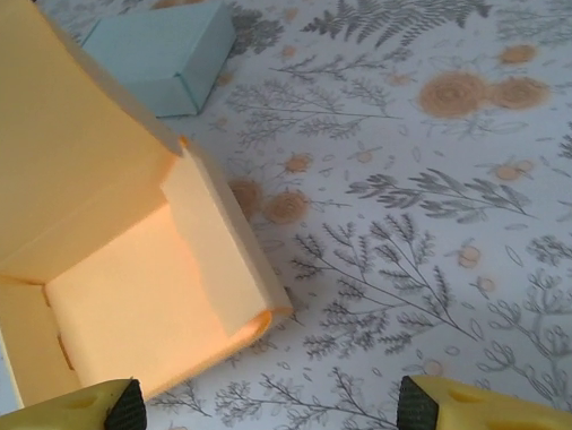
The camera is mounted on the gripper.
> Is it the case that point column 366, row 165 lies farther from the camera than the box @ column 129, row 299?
Yes
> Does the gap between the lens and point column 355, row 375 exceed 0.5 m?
No
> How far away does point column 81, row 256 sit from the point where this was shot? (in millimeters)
279 mm
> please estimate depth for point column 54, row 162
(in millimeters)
204 mm
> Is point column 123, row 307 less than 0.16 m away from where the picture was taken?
No
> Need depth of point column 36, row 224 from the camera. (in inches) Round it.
9 in
